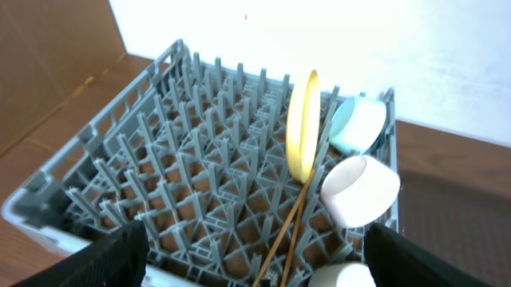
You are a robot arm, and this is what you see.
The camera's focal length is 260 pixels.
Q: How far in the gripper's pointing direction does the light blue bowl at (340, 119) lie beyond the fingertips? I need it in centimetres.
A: 37.2 cm.
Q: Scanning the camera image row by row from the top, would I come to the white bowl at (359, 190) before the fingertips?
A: Yes.
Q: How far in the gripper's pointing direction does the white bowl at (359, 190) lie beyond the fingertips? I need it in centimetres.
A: 21.1 cm.
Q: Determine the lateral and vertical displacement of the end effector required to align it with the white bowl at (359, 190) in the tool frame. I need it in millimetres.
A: Right 136 mm, down 134 mm.
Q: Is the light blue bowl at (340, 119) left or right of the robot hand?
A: Right.
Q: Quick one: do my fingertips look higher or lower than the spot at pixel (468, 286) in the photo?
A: Higher.
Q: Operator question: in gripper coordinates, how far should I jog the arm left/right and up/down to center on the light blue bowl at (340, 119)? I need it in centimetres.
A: Right 15.0 cm, down 9.6 cm.
